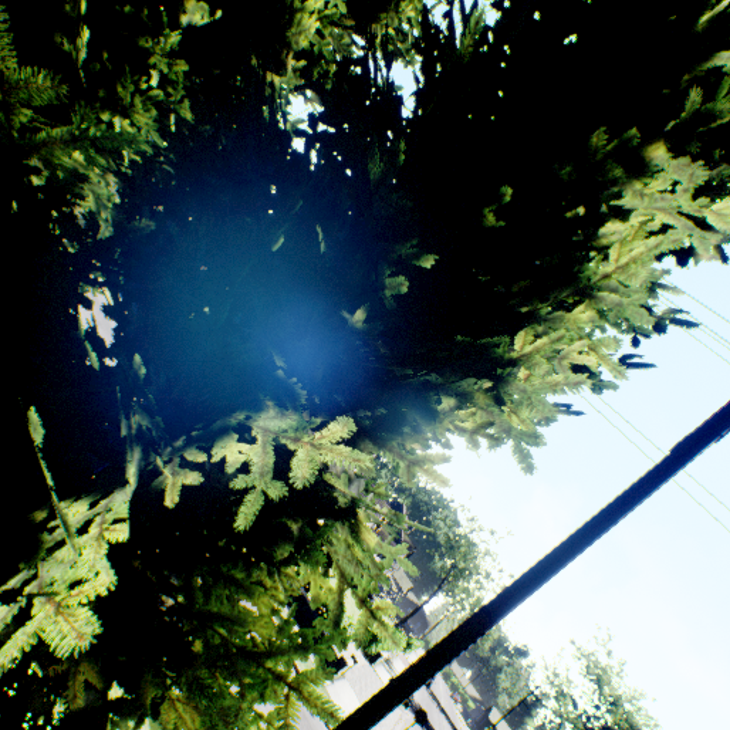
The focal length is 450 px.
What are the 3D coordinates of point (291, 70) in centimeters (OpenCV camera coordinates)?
(-110, -440, 720)

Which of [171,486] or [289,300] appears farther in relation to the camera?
[289,300]

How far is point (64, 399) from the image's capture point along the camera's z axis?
2547 millimetres

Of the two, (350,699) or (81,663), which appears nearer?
(81,663)

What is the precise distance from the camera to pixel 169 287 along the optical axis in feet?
11.6

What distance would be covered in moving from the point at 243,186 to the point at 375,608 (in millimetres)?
3226

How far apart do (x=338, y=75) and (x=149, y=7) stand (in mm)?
3841

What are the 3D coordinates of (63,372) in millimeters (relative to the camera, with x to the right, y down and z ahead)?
(-1939, 61, 2951)

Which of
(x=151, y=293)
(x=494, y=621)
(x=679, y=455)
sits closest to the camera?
(x=151, y=293)

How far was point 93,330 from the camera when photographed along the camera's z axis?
11.7 feet

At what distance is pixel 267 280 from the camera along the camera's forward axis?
3.27 meters

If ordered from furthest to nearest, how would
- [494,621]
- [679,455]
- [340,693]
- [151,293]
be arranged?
[340,693] → [679,455] → [494,621] → [151,293]

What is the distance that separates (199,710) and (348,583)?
1.55 metres

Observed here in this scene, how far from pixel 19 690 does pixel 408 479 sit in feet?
8.95

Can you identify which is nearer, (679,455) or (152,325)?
(152,325)

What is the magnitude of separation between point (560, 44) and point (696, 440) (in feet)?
13.9

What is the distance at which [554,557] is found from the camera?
4609 mm

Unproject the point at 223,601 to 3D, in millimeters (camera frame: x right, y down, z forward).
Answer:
(-754, 1267, 2347)

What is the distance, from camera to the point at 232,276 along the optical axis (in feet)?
9.78

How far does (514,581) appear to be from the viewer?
457 cm

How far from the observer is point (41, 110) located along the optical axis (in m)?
6.09

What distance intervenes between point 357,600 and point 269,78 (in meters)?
7.21

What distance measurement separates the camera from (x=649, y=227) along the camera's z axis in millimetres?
3248
